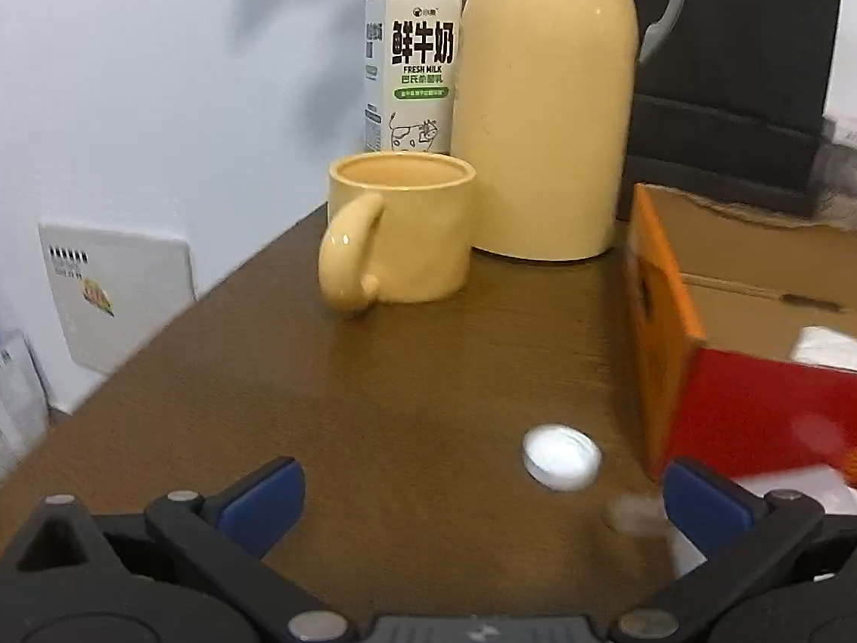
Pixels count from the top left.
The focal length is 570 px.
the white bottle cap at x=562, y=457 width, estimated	3.3 cm
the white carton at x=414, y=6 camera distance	44.0 cm
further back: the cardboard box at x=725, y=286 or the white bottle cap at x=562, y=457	the cardboard box
